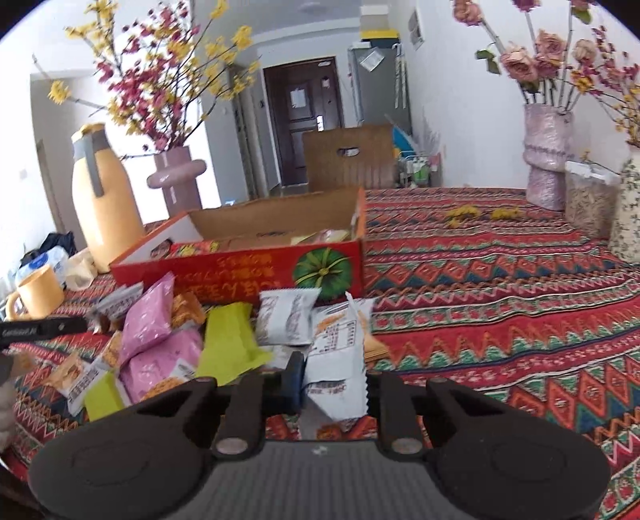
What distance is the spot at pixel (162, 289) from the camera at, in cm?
27.0 centimeters
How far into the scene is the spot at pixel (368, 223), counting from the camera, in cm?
51.1 centimeters
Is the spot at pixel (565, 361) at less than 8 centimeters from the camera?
no
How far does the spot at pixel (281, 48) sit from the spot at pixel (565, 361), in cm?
501.7 centimeters
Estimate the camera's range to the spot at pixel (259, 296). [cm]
30.8 centimeters
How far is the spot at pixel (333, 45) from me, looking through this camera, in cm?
337.6 centimeters
